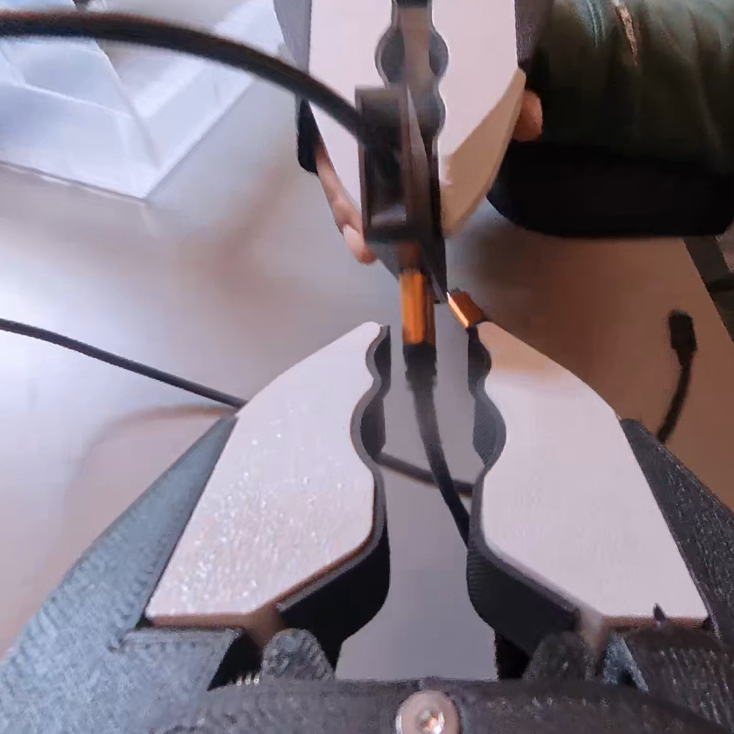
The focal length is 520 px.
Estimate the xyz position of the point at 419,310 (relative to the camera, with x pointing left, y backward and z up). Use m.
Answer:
(-0.014, -0.128, 0.014)

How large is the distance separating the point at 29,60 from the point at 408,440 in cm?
22.2

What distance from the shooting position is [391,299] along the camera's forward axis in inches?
10.28

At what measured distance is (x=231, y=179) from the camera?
0.308 metres

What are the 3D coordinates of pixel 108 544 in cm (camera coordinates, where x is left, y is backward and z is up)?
(3.4, -7.6, -2.4)

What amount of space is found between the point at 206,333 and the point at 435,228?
133 millimetres

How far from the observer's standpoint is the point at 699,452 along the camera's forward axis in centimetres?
21.9

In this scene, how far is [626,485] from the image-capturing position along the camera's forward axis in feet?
0.252

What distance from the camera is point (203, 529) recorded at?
0.077 metres

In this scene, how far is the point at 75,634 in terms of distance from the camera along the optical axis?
0.066 m

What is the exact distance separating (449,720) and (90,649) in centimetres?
4.1

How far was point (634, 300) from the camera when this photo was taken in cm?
27.3

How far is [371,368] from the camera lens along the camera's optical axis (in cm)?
10.8

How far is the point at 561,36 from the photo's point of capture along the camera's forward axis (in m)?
0.269

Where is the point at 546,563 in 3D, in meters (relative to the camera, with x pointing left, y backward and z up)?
(-0.024, -0.067, -0.026)
